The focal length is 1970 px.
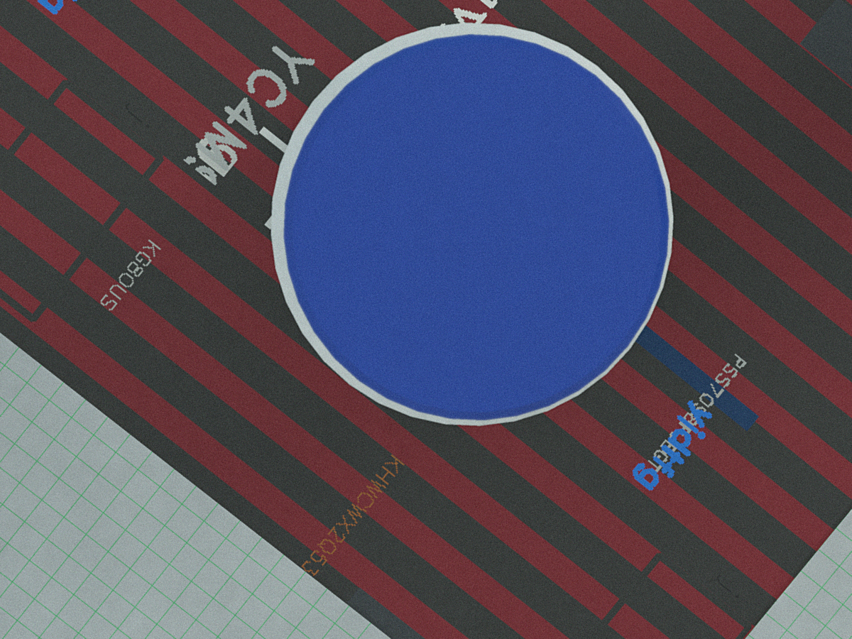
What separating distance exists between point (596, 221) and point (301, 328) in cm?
7.0

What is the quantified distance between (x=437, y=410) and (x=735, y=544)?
173mm

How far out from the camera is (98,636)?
1.219m

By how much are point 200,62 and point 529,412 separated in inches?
6.54

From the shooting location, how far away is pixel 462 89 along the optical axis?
16.16 inches

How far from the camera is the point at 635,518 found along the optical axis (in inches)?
21.99

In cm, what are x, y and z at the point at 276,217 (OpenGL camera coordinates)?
(-3.3, 2.2, -43.0)

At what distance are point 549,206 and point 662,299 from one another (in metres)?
0.148

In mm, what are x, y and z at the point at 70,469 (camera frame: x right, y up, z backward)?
(-218, -92, -1210)

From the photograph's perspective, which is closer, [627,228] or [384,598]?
[627,228]

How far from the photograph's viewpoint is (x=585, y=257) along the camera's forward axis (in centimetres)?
41.4

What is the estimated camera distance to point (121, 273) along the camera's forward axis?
0.549 meters

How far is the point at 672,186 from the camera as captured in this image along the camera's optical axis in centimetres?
55.1

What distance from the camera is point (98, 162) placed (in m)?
0.546

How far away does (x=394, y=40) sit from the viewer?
42.9 cm

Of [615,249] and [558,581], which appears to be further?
[558,581]

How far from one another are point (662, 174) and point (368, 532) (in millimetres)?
169

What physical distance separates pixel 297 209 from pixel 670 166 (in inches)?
6.68

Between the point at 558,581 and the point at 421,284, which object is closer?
the point at 421,284

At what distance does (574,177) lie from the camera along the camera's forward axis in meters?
0.413

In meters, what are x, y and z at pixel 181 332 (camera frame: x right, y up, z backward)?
(-0.068, -0.004, -0.551)
